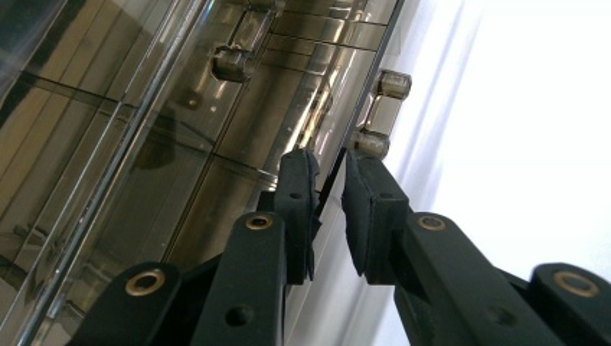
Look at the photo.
Estimate the camera's range to the spot at pixel (229,15).
1. 7.0 centimeters 2. 10.0 centimeters
2. 10.0 centimeters
Estimate the camera's range to the spot at pixel (467,123).
1. 24.4 centimeters 2. 15.8 centimeters
2. 15.8 centimeters
Estimate the camera's range to the spot at pixel (502,313).
1. 4.9 centimeters 2. 2.7 centimeters
1. 4.9 centimeters
Estimate the camera's range to the spot at pixel (595,221).
1. 13.2 centimeters 2. 39.2 centimeters 3. 67.6 centimeters 4. 22.7 centimeters
1. 13.2 centimeters
Estimate the camera's range to the spot at pixel (512,46).
1. 55.5 centimeters 2. 16.2 centimeters 3. 30.0 centimeters
2. 16.2 centimeters
Estimate the camera's range to the spot at pixel (460,46).
1. 45.8 centimeters 2. 75.0 centimeters 3. 27.9 centimeters 4. 17.1 centimeters
4. 17.1 centimeters
Can you tell if the spot at pixel (437,192) is more than 8 centimeters away from the camera?
1. Yes 2. No
1. Yes
Estimate the distance that separates the spot at pixel (467,123) and the spot at pixel (512,46).
1. 2.7 centimeters 2. 1.5 centimeters 3. 0.8 centimeters 4. 4.9 centimeters
4. 4.9 centimeters
